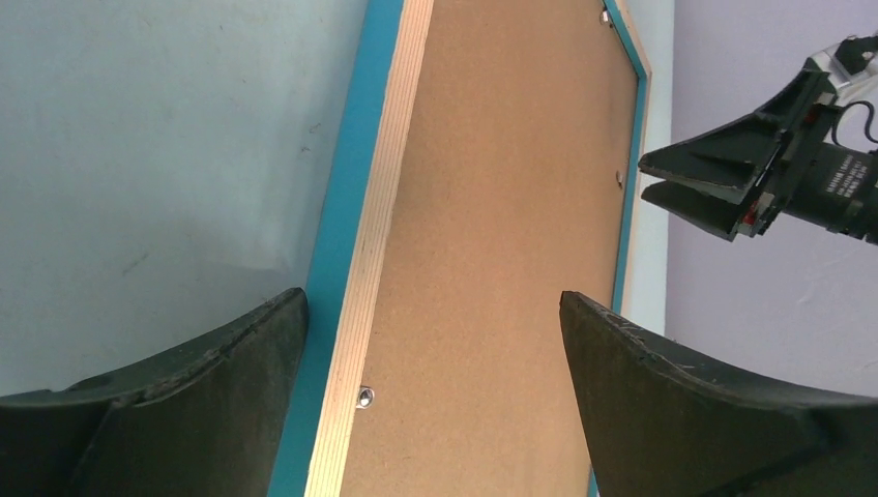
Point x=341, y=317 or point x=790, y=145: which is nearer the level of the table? point x=341, y=317
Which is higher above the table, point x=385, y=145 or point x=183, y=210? point x=385, y=145
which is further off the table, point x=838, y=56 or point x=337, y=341 point x=838, y=56
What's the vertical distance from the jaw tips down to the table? 39 mm
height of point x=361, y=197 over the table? 19 mm
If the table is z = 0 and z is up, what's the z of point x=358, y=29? 0 mm
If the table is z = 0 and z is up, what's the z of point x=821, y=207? 153 mm
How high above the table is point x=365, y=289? 23 mm
